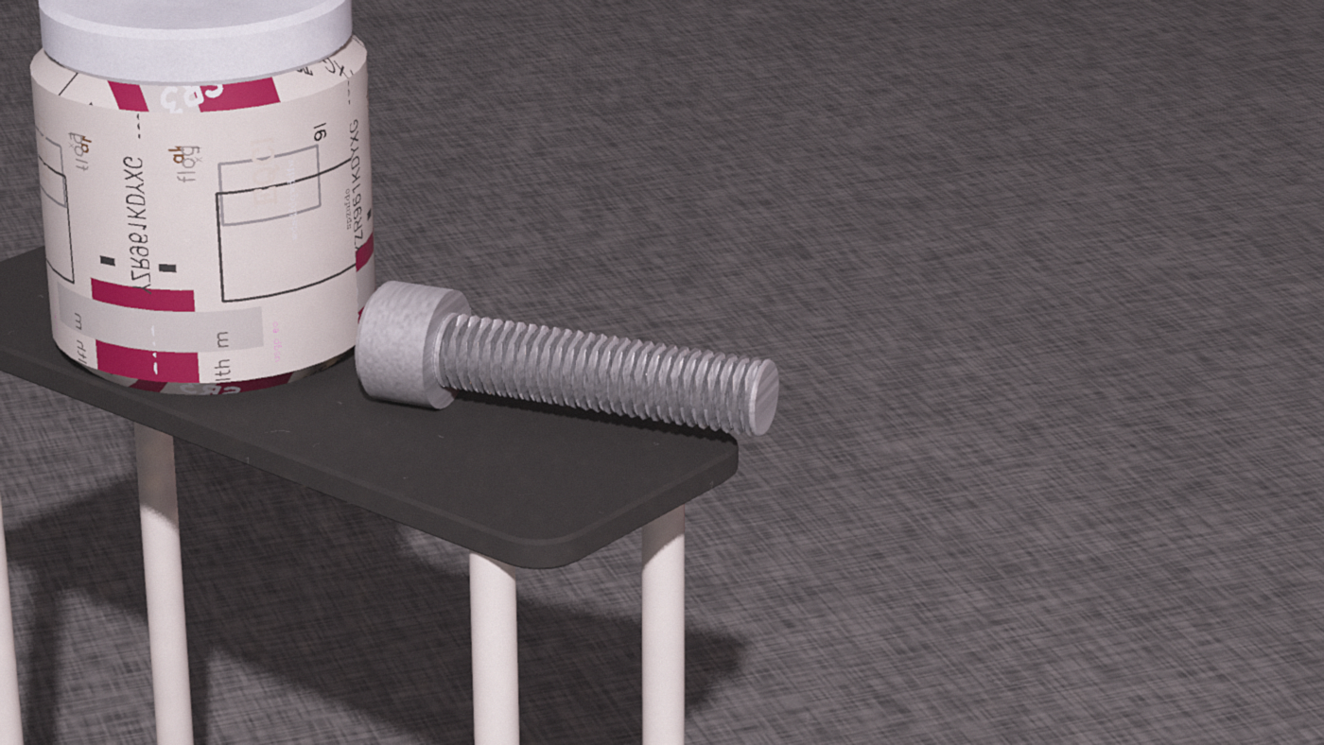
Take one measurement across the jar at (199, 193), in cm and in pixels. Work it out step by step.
True span ≈ 8.6 cm
Endpoints: (42, 200), (372, 187)
Span in the image = √((372 − 42)² + (200 − 187)²) = 330 px
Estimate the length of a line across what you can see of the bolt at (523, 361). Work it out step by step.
True span ≈ 10.9 cm
Endpoints: (356, 335), (777, 401)
Span in the image = √((777 − 356)² + (401 − 335)²) = 426 px
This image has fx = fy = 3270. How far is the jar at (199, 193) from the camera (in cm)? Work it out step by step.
Distance = focal length × true span ÷ span in the image = 3270 × 8.6 ÷ 330 = 85.2 cm
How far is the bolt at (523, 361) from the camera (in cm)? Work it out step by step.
Distance = focal length × true span ÷ span in the image = 3270 × 10.9 ÷ 426 = 83.7 cm
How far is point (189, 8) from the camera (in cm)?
83.0
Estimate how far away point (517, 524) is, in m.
0.783
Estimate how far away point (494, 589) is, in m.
0.793
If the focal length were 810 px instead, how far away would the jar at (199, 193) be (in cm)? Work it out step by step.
Distance = focal length × true span ÷ span in the image = 810 × 8.6 ÷ 330 = 21.1 cm
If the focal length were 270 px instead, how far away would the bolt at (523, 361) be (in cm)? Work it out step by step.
Distance = focal length × true span ÷ span in the image = 270 × 10.9 ÷ 426 = 6.9 cm
